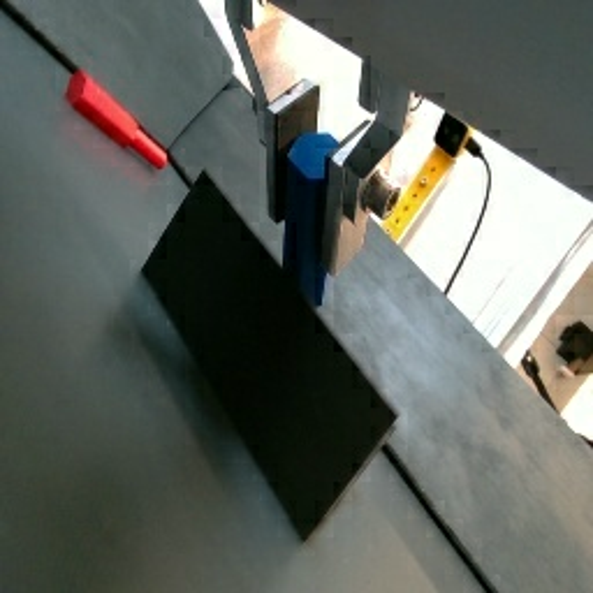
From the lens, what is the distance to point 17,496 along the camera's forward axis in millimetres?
64

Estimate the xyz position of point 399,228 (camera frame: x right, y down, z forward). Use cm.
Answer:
(16.7, -8.1, 55.0)

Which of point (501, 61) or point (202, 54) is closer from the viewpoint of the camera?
point (501, 61)

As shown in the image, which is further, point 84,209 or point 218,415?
point 84,209

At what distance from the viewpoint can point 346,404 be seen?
0.132m

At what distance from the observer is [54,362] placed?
92mm

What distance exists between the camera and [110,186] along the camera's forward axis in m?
0.222

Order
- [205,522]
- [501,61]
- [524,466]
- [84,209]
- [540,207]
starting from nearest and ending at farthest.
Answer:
[501,61]
[205,522]
[84,209]
[524,466]
[540,207]

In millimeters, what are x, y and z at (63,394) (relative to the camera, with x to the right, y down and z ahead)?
(-55, 18, 88)

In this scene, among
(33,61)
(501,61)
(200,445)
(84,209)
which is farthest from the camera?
(33,61)

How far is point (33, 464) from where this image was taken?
0.230 feet

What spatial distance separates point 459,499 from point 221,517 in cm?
30.2

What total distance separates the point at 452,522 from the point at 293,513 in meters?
0.251

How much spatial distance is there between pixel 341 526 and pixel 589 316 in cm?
545.5

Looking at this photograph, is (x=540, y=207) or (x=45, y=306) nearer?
(x=45, y=306)

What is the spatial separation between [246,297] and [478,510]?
0.298 m

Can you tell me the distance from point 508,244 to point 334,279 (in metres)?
0.286

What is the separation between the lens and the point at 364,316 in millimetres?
420

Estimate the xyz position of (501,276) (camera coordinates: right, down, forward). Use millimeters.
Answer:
(309, -24, 524)

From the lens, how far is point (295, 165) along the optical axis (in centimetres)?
12.8

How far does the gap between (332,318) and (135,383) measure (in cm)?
30.9

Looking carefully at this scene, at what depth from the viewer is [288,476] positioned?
136 millimetres

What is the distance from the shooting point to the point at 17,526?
0.061 meters
